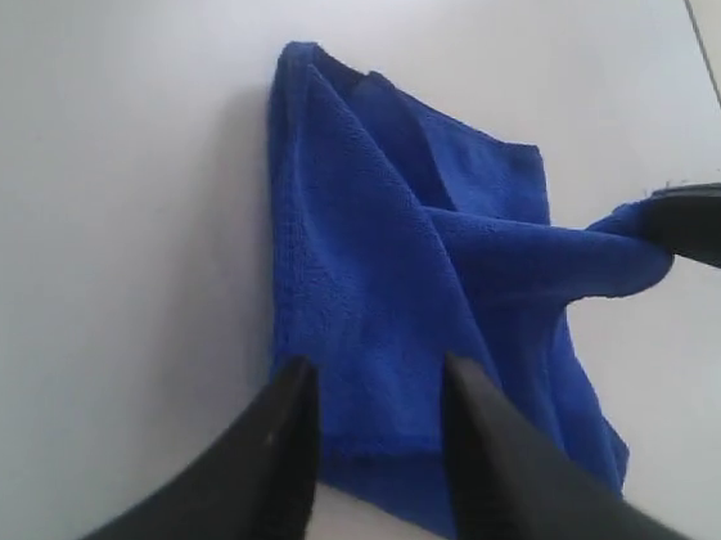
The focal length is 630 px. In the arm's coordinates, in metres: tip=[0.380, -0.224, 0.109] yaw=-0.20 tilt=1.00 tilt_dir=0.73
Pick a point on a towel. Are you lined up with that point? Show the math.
Towel: at (419, 250)
Spot straight below the gripper: (159, 431)
Gap right in the image ~ 0.062 m
Gap up in the image ~ 0.060 m
Image right, in the arm's axes = (cos(yaw), sin(yaw)) = (cos(-0.20), sin(-0.20)) = (0.980, -0.199)
Image up, in the arm's axes = (-sin(yaw), cos(yaw)) = (0.199, 0.980)
Move = gap right * image right + gap up * image up = 0.062 * (0.980, -0.199) + 0.060 * (0.199, 0.980) = (0.073, 0.046) m
Goal = tip + move = (0.380, -0.224) + (0.073, 0.046) = (0.453, -0.178) m
Length of the move = sqrt(0.073**2 + 0.046**2) = 0.086 m
Lined up (within 0.02 m)? 0.086 >= 0.02, so no
